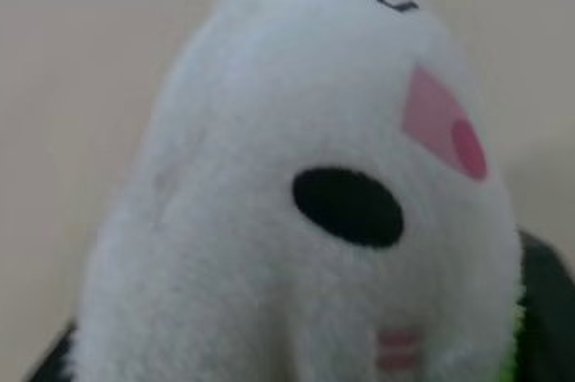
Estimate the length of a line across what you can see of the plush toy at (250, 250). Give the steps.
Physical size: about 4.2 cm
Edge pixels: (98, 241), (518, 266)
Size in the image = sqrt((518 - 98)^2 + (266 - 241)^2) = 421 px
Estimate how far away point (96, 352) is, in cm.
5.9
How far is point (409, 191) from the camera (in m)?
0.062
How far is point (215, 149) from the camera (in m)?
0.064
